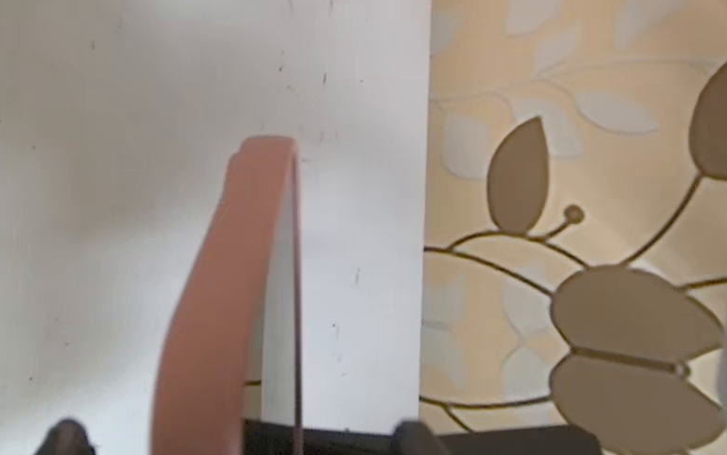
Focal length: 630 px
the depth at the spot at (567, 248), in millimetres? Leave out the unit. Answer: 656
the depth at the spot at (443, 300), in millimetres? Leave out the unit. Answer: 697
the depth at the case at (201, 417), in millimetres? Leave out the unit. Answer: 72
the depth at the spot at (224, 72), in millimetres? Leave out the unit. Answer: 287
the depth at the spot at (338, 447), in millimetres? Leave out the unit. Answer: 175
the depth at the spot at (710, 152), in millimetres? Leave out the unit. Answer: 614
